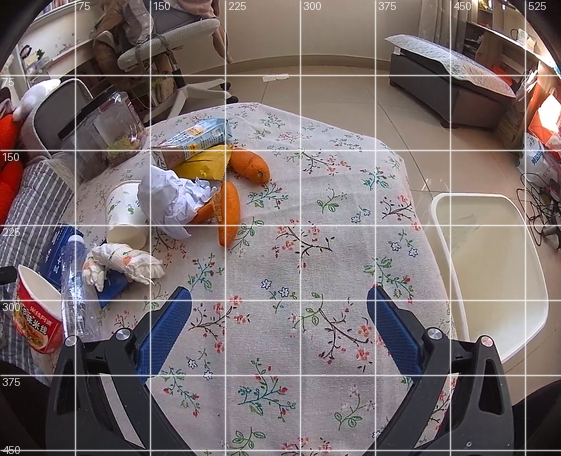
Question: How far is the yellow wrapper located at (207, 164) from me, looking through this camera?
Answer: about 260 mm

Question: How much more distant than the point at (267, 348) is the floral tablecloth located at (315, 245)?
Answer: about 41 mm

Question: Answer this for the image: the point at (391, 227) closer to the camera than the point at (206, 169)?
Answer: yes

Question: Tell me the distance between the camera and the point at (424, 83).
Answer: about 718 mm

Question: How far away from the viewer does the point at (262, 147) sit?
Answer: about 301 mm

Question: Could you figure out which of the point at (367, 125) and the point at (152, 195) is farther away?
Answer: the point at (367, 125)

